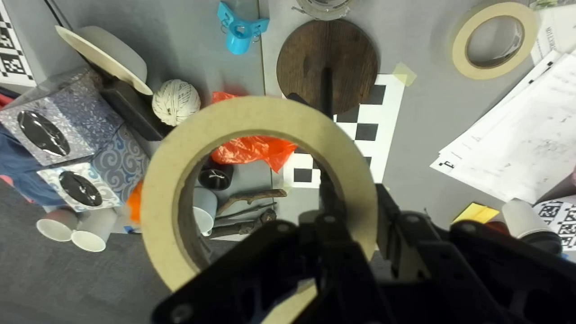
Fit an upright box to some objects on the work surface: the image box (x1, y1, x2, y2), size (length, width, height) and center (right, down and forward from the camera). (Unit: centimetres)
1. blue plastic clip: [217, 2, 270, 55]; [7.9, 4.4, 11.8]; [-7.8, -19.1, 49.2] cm

